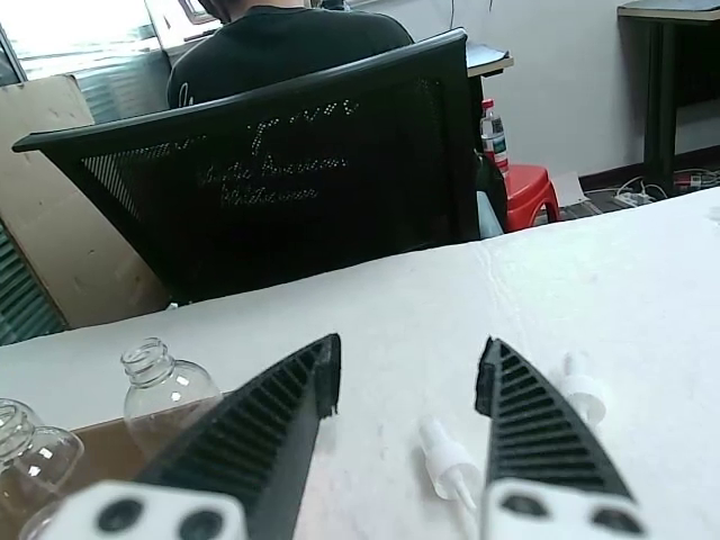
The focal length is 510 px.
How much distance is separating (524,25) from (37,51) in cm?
180.7

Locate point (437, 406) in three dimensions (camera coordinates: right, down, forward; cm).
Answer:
(4.1, 8.4, 31.2)

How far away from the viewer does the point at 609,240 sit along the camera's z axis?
43.5 cm

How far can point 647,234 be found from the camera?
16.90 inches

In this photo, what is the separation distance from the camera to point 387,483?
0.891ft

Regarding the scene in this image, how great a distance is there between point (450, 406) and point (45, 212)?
1.28 m

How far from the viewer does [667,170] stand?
2.33 meters

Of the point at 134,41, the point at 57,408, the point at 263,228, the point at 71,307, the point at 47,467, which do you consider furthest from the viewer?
the point at 134,41

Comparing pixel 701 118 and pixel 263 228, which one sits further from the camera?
pixel 701 118

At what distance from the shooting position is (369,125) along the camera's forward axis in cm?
53.4

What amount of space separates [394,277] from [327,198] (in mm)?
184

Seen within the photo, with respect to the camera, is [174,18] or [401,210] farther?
[174,18]

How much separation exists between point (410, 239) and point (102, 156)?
37.5cm

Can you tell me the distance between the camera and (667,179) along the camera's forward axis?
2346 millimetres

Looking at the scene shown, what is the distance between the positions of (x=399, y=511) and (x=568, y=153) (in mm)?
2494

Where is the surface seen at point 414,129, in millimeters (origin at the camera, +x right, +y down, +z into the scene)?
(49, -154, 556)

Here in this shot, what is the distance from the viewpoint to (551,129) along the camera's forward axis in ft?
7.85

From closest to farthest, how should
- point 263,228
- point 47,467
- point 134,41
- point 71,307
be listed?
point 47,467, point 263,228, point 71,307, point 134,41

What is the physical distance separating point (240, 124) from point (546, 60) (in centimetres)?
211.4

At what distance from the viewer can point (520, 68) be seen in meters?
2.25

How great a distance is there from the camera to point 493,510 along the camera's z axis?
0.07 metres

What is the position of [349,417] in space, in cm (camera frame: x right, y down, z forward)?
(-1.3, 9.3, 31.9)
